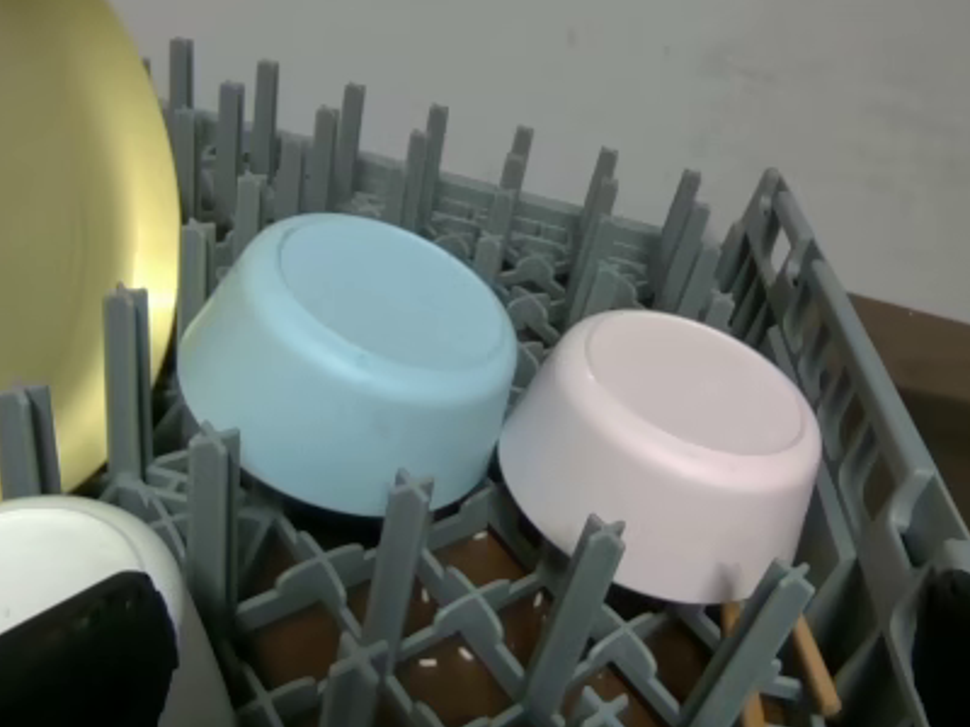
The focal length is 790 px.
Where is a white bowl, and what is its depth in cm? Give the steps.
Location: (658, 437)
Edges: (536, 377), (798, 534)
Size in pixels = sqrt((798 - 536)**2 + (534 - 377)**2) = 305 px
Physical size ~ 10.0 cm
Distance = focal length * physical size / size in pixels = 790 * 10.0 / 305 = 25.9 cm
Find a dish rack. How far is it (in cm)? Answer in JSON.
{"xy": [571, 262], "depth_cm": 51.4}
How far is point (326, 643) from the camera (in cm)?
25.8
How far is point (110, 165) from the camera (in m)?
0.30
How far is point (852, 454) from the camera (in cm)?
29.9
